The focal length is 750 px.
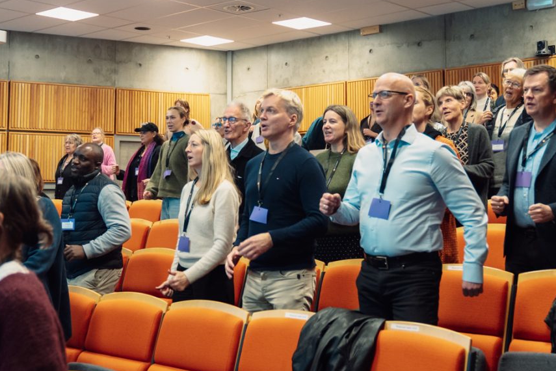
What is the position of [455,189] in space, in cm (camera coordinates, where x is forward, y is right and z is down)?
(287, 67, 1)

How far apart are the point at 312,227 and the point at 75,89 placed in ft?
29.7

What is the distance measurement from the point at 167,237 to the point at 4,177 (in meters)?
3.49

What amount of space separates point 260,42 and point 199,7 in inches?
105

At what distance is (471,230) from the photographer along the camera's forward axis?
2.82 metres

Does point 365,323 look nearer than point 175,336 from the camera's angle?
Yes

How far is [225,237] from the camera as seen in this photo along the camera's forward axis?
12.0 feet

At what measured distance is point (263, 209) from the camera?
11.3ft

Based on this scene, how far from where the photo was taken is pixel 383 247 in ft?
9.56

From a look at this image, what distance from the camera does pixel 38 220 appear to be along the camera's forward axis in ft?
5.74

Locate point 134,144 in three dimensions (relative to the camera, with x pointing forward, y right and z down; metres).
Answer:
(12.40, -2.37, -0.68)

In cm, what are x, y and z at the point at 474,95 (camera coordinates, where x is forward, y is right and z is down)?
(624, 163, -75)

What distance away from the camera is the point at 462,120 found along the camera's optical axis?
4673 millimetres

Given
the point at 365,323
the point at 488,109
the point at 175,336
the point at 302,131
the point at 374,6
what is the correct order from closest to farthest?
the point at 365,323 → the point at 175,336 → the point at 488,109 → the point at 374,6 → the point at 302,131

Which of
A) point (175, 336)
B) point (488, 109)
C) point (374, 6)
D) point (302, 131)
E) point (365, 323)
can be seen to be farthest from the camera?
point (302, 131)

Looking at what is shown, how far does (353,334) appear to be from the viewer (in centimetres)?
269

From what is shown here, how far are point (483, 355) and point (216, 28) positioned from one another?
29.5 feet

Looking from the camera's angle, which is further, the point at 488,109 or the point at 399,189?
the point at 488,109

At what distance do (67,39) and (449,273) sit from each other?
9492mm

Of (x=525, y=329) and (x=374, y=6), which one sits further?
(x=374, y=6)

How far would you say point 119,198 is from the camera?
13.3ft

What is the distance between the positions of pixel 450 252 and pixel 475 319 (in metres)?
0.59

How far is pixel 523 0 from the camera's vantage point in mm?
9423
